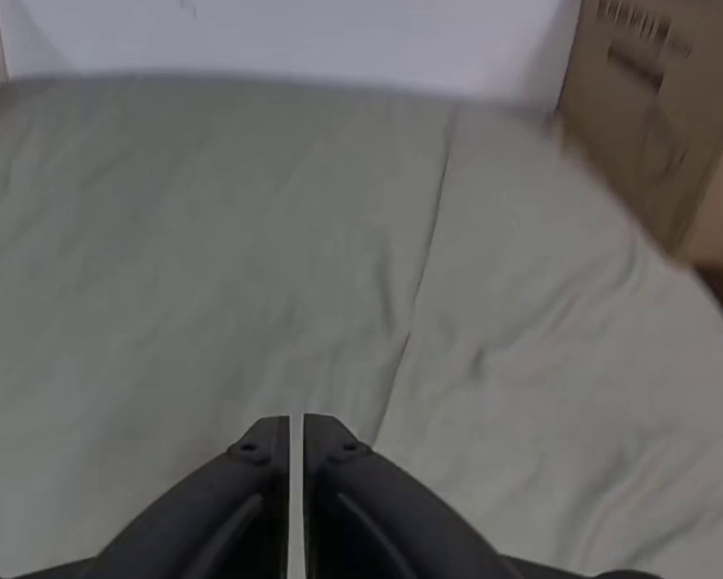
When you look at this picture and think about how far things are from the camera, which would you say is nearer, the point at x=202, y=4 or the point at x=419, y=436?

Should be the point at x=419, y=436.

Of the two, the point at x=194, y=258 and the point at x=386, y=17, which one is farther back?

The farther one is the point at x=386, y=17.

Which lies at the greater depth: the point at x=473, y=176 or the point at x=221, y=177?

The point at x=473, y=176 sits farther back.

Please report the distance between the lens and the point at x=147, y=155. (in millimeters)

Approximately 641 mm.

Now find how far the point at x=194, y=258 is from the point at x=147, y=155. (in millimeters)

Somewhere around 270 mm.

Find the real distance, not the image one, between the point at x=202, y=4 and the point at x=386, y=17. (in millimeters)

I get 429 mm.

